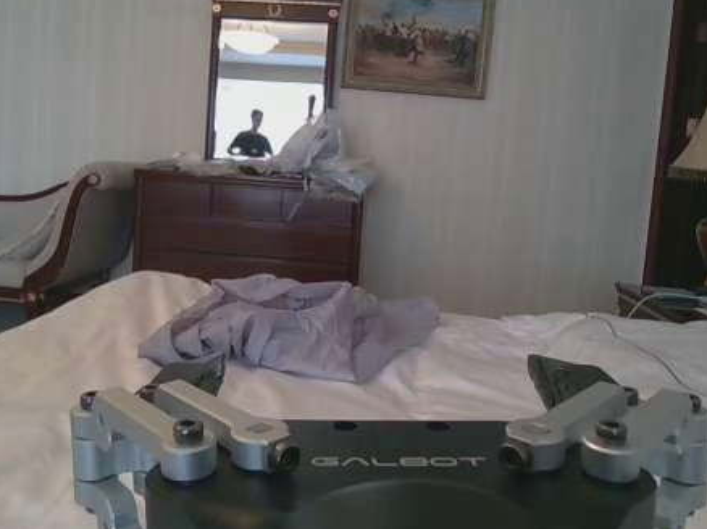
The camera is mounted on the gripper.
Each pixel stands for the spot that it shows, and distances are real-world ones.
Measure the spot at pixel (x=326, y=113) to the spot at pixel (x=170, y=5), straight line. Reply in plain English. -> In the real scene, the spot at pixel (x=326, y=113) and the spot at pixel (x=170, y=5) are separated by 1.15 m, point to point.
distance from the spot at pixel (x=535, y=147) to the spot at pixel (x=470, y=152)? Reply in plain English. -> The estimated distance from the spot at pixel (x=470, y=152) to the spot at pixel (x=535, y=147) is 0.35 m.
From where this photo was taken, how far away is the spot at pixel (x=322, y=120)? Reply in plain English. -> Relative to the camera, the spot at pixel (x=322, y=120) sits at a depth of 3.17 m.
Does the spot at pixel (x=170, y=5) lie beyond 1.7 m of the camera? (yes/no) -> yes
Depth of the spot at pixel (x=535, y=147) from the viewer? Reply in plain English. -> As far as I can tell, the spot at pixel (x=535, y=147) is 3.47 m from the camera.
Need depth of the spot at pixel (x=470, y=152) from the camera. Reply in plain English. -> The spot at pixel (x=470, y=152) appears at a camera distance of 3.50 m.
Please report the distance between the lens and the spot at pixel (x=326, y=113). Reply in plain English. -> The spot at pixel (x=326, y=113) appears at a camera distance of 3.26 m.
